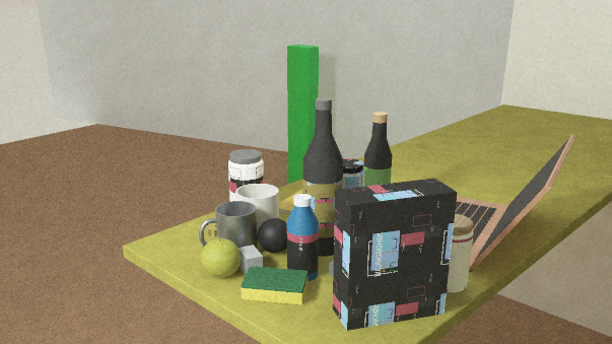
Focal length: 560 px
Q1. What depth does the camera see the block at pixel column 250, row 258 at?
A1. 100.8 cm

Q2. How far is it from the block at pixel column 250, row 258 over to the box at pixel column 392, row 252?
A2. 28.2 cm

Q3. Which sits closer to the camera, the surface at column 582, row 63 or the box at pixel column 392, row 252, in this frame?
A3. The box at pixel column 392, row 252

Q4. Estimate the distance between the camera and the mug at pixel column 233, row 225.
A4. 104.8 cm

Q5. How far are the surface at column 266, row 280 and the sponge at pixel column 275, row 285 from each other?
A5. 2.3 cm

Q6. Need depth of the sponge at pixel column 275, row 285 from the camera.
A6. 93.7 cm

